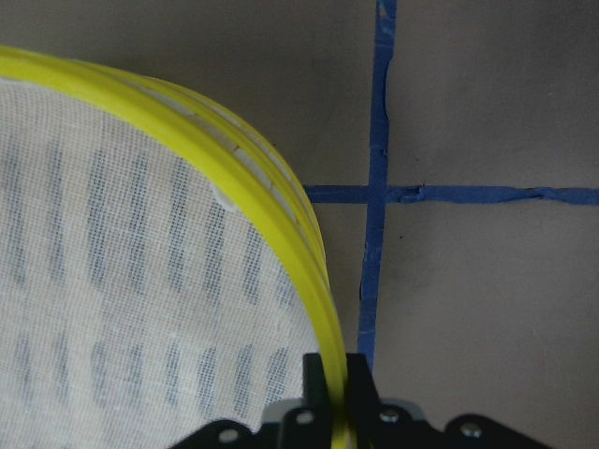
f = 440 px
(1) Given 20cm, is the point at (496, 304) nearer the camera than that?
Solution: nope
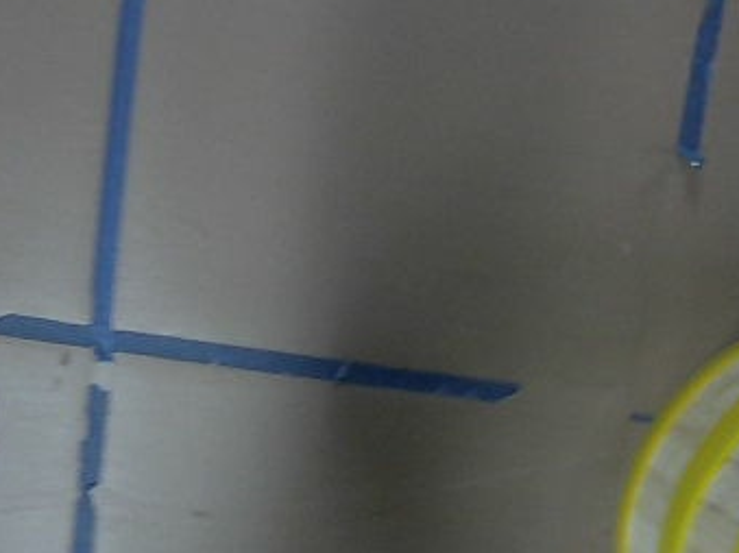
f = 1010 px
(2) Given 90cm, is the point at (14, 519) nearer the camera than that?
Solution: yep
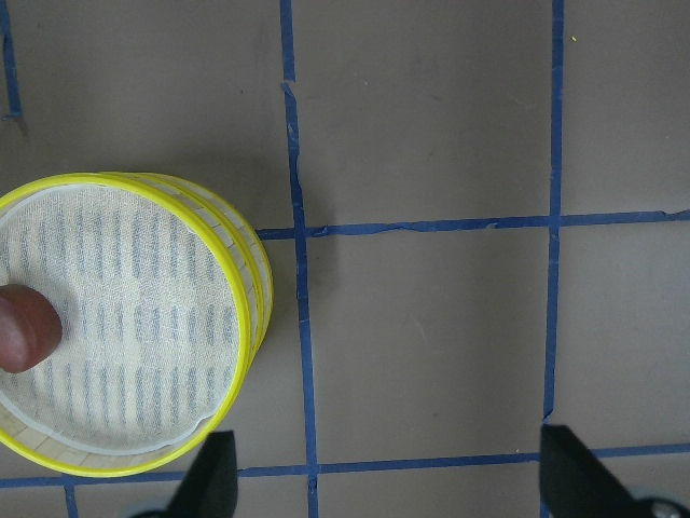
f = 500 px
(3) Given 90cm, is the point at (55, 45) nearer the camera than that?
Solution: yep
